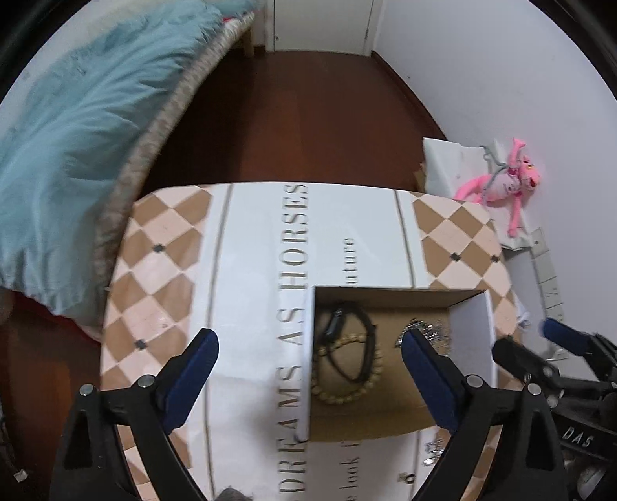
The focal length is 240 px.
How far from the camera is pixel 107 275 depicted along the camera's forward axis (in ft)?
0.925

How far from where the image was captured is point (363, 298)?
0.208m

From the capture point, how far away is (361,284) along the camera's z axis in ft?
0.842

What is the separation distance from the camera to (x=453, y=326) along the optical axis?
9.11 inches

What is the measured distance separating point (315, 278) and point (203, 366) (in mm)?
177

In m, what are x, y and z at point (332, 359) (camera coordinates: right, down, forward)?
(0.023, 0.103, 0.212)

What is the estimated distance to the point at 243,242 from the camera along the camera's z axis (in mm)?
270

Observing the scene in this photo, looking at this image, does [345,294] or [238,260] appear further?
[238,260]

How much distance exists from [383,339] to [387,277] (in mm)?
71

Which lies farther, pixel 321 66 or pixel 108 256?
pixel 321 66

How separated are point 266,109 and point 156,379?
130.2cm

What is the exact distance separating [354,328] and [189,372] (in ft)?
0.611

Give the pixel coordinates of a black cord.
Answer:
[364,354]

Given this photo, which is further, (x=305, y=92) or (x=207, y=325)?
(x=305, y=92)

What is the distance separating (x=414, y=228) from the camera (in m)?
0.294

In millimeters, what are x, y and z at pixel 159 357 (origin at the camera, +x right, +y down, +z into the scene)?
(-161, 113, 205)

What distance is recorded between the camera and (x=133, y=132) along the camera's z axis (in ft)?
1.016

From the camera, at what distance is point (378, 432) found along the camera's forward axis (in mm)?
140
